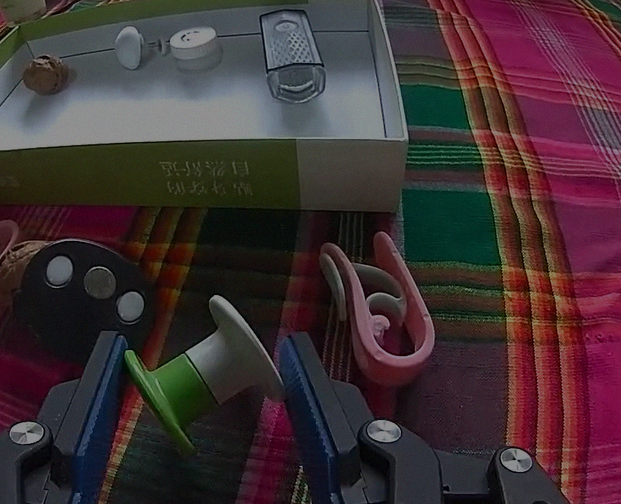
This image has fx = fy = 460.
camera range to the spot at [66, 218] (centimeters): 17.7
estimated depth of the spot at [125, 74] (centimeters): 24.3
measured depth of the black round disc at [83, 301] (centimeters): 13.0
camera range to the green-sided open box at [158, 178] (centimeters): 16.4
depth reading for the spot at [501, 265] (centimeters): 15.7
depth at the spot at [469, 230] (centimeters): 16.7
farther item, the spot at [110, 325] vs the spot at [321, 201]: spot at [321, 201]
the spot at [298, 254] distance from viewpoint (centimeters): 16.2
